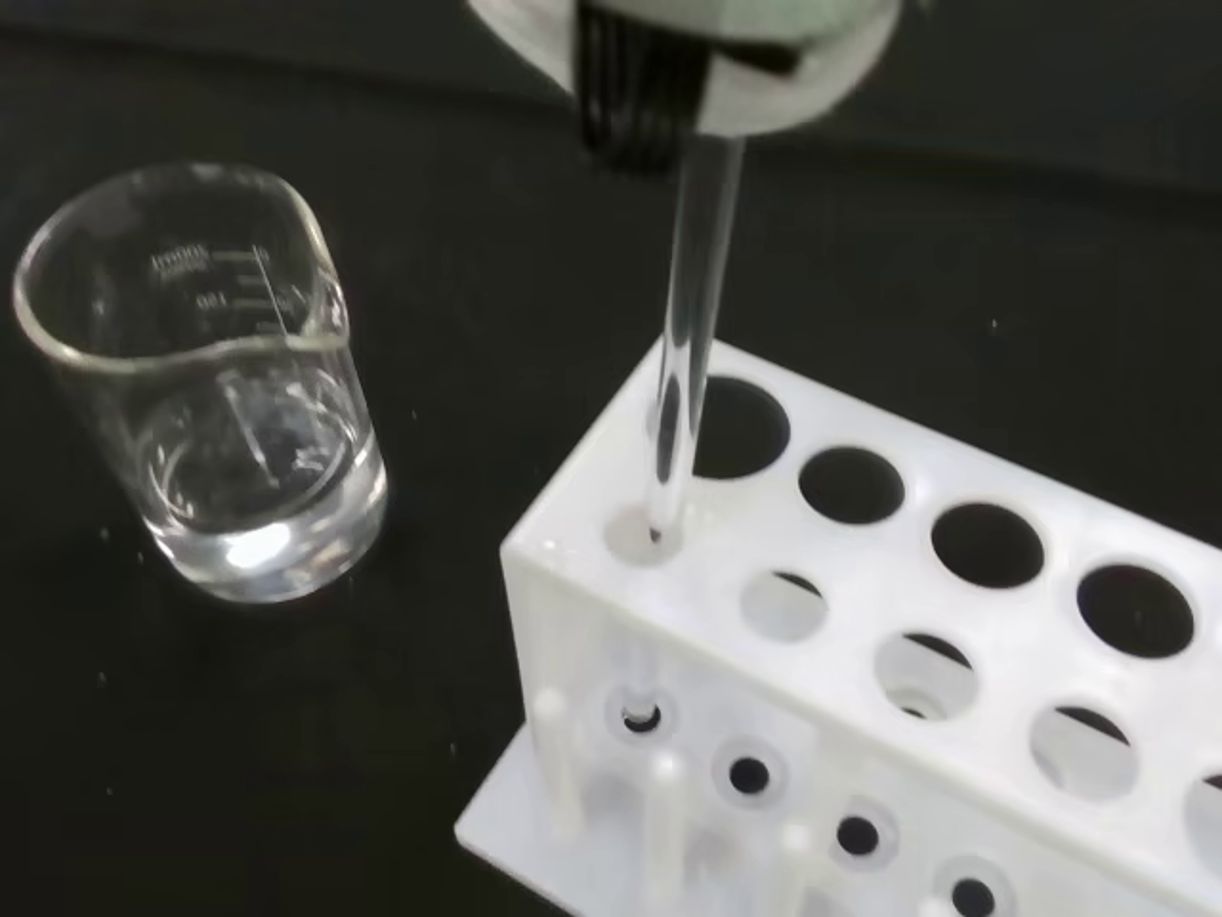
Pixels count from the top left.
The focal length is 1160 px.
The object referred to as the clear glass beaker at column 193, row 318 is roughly 11.5cm long.
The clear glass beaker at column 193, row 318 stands 9.9cm high.
